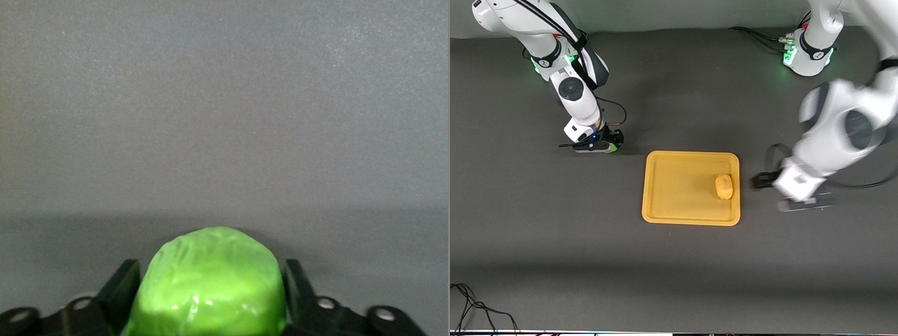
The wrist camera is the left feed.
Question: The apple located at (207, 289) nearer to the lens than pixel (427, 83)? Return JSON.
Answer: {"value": true}

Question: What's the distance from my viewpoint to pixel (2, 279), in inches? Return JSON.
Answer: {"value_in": 6.9}

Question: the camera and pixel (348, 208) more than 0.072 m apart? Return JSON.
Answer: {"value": true}

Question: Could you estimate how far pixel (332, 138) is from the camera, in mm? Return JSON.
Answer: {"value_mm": 162}

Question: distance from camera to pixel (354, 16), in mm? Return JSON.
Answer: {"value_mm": 156}

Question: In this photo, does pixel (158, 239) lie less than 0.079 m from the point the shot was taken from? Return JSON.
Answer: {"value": false}

